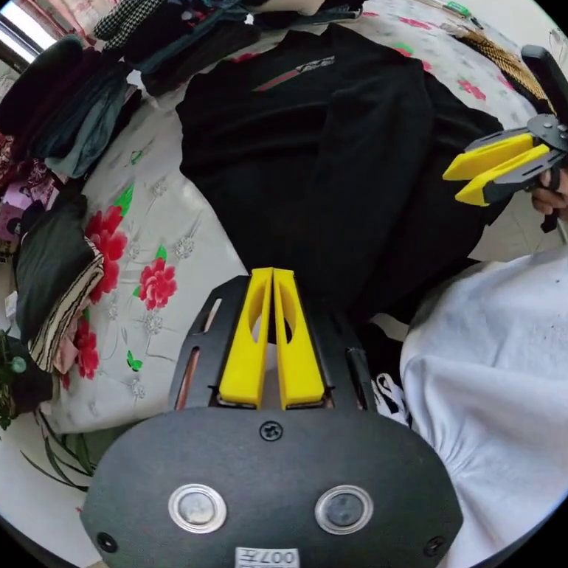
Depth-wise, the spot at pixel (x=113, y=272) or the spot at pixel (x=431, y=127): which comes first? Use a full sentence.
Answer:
Depth-wise, of the spot at pixel (x=113, y=272) and the spot at pixel (x=431, y=127), the nearer is the spot at pixel (x=431, y=127).
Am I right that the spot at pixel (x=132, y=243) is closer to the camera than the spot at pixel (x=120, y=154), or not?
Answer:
yep
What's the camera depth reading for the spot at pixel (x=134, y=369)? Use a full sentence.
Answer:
The spot at pixel (x=134, y=369) lies at roughly 11.8 inches from the camera.
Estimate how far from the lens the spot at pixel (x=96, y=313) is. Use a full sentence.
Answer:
The spot at pixel (x=96, y=313) appears at a camera distance of 13.4 inches.
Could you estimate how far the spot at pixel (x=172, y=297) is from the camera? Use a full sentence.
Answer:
The distance between the lens and the spot at pixel (x=172, y=297) is 11.8 inches.
